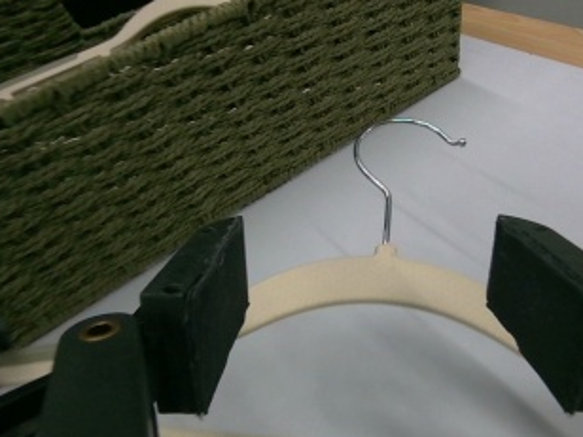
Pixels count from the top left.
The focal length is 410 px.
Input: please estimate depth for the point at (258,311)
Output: That's 0.13 m.
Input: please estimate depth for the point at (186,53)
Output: That's 0.21 m.
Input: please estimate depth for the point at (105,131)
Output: That's 0.21 m.
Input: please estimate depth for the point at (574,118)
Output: That's 0.26 m.
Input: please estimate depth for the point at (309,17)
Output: That's 0.23 m.
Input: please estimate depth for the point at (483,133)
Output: That's 0.27 m.
